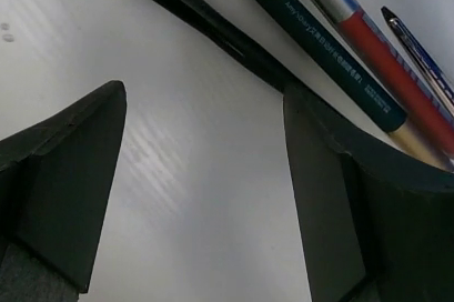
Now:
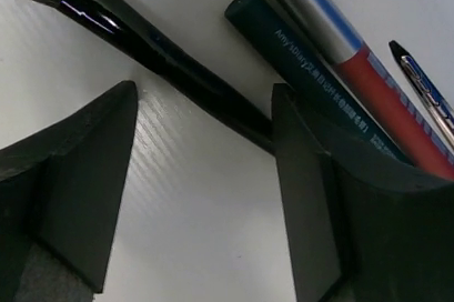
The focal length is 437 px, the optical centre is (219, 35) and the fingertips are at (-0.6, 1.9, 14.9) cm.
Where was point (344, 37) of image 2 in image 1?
[343, 1]
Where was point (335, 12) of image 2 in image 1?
out of view
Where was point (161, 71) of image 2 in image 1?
[206, 32]
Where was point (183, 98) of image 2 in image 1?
[223, 52]
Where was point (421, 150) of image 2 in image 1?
[408, 94]
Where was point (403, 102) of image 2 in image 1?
[393, 54]
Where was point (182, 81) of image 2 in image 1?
[221, 41]
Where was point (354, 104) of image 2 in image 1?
[350, 59]
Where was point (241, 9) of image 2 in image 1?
out of view
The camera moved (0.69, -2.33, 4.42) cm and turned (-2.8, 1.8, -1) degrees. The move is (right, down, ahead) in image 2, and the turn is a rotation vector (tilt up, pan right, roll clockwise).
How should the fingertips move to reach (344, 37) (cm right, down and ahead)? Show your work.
Same point in image 1: (343, 1)
Lens distortion: small
With the camera's turn undone = (343, 1) rotated by (2.8, -1.8, 1) degrees = (330, -18)
Disparity in y = -18 - 37 = -55 px
Pixels from centre = -18 - 35 = -53 px
Depth = (focal length * move down - pixels from centre * move ahead) / disparity = (437 * (-2.33) - (-53) * 4.42) / (-55) = (-1018.21 - (-234.26)) / (-55) = -783.95 / (-55) = 14.3 cm
Right of the camera = (x - centre x) * depth / focal length = (344 - 219) * 14.3 / 437 = 4.1 cm
Down from the camera = (y - centre y) * depth / focal length = (37 - 35) * 14.3 / 437 = 0.1 cm
Offset = (right, down, depth) - fingertips = (4.1, 0.1, 14.3) - (-0.6, 1.9, 14.9) = (4.7, -1.8, -0.6) cm
Between the fingers? maybe
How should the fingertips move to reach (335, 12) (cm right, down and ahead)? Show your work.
Same point in image 1: out of view, so can't triangulate
Depth by eye: about 13.7 cm
Right of the camera = (x - centre x) * depth / focal length = (335 - 219) * 13.7 / 437 = 3.6 cm
Down from the camera = (y - centre y) * depth / focal length = (12 - 35) * 13.7 / 437 = -0.7 cm
Offset = (right, down, depth) - fingertips = (3.6, -0.7, 13.7) - (-0.6, 1.9, 14.9) = (4.2, -2.6, -1.2) cm
Between the fingers? no
